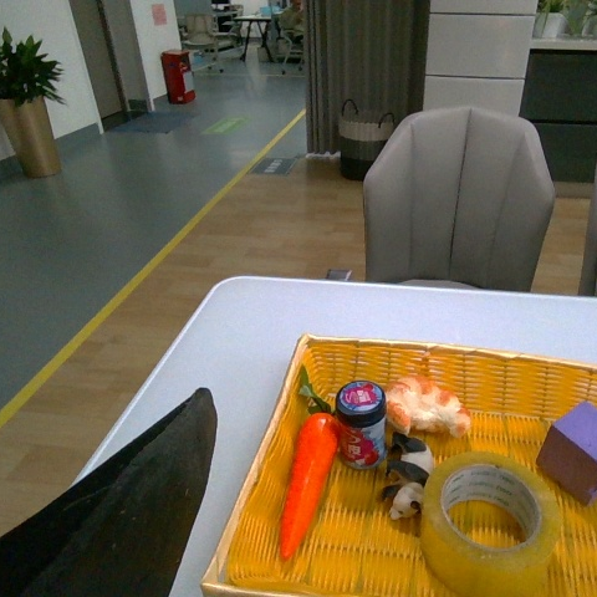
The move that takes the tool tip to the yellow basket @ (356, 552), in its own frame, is 2 cm to the left, 32 cm down and 18 cm forward.
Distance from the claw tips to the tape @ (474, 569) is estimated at 32 cm.
